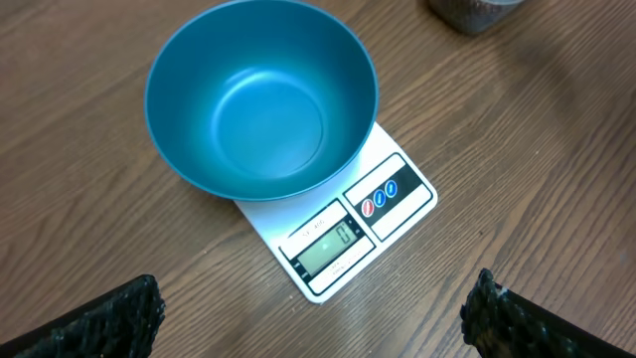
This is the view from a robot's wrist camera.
Along the gripper's forward direction, how far do the fingertips have left to the white scale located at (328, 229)? Tell me briefly.
Answer:
Estimated 164mm.
How far do I shift left or right to line up with the teal bowl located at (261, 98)? Tell me briefly.
Answer:
Roughly 53mm to the left for the teal bowl.
What lateral offset separates the white scale from the gripper's fingertips? Tell me briefly.
Answer:
Close to 9mm to the right.
how far do the fingers have to go forward to get to the teal bowl
Tell me briefly.
Answer:
233mm ahead.
